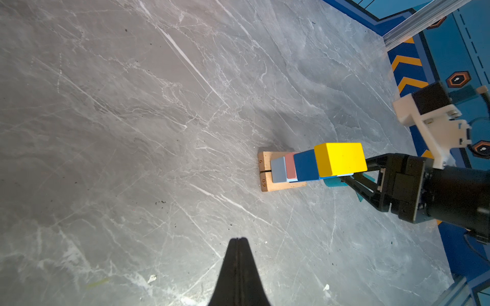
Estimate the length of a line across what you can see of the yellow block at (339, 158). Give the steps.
Real size ≈ 2.9 cm
Endpoints: (338, 143), (342, 174)
Size in pixels = √((342 − 338)² + (174 − 143)²) = 31 px
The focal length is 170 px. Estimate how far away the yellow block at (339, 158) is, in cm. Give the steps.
Distance = focal length × real size ÷ size in pixels = 170 × 2.9 ÷ 31 = 15.9 cm
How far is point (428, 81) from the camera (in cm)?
55.3
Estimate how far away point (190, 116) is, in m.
0.219
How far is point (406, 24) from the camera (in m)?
0.581
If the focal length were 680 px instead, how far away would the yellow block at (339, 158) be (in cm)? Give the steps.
Distance = focal length × real size ÷ size in pixels = 680 × 2.9 ÷ 31 = 63.6 cm
